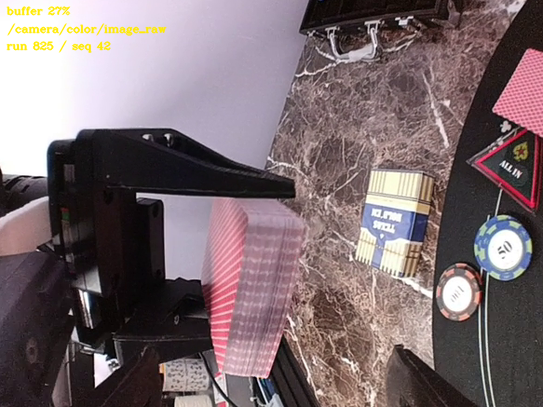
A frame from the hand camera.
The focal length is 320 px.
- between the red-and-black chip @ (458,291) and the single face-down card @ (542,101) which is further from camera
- The red-and-black chip
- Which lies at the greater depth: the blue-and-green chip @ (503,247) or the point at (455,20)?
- The point at (455,20)
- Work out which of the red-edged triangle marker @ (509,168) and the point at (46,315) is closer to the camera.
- The point at (46,315)
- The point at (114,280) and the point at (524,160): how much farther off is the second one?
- About 3.8 centimetres
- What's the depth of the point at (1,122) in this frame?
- About 44.1 centimetres
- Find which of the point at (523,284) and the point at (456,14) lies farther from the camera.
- The point at (456,14)
